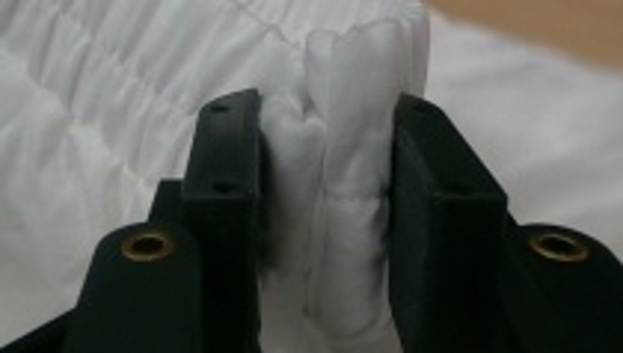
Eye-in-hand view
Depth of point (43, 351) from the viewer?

63 millimetres

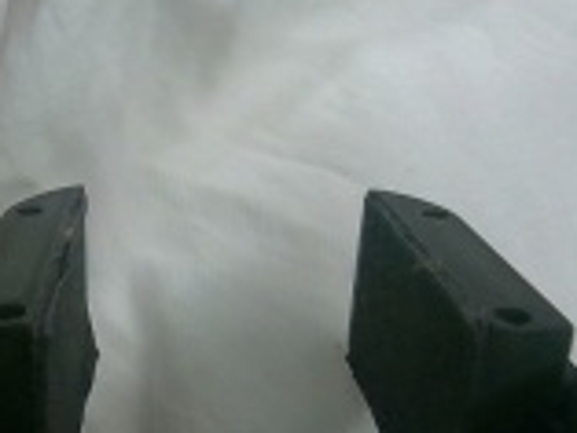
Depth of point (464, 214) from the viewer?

166 millimetres

